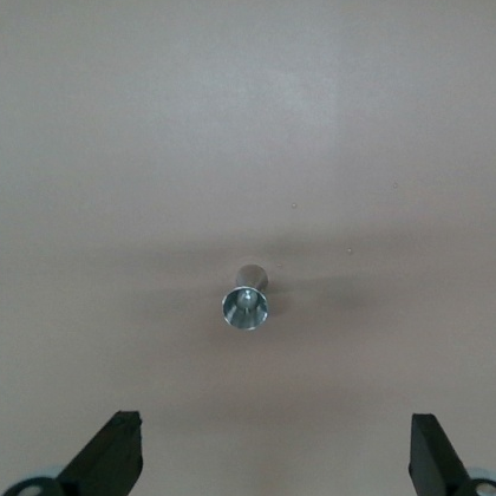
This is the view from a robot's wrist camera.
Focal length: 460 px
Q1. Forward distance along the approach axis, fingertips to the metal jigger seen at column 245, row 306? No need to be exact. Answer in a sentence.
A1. Along the gripper's pointing direction, the metal jigger seen at column 245, row 306 lies ahead of the fingertips by 39 centimetres.

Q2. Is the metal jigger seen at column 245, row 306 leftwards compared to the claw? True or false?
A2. True.

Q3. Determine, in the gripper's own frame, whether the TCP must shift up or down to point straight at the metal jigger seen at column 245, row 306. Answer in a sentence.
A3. In the end effector's frame, the vertical direction toward the metal jigger seen at column 245, row 306 is down.

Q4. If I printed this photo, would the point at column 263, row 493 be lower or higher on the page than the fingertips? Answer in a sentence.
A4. In the photo, the point at column 263, row 493 appears lower than the fingertips.

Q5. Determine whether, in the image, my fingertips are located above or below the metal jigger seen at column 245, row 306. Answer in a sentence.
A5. In the image, the fingertips are below the metal jigger seen at column 245, row 306.

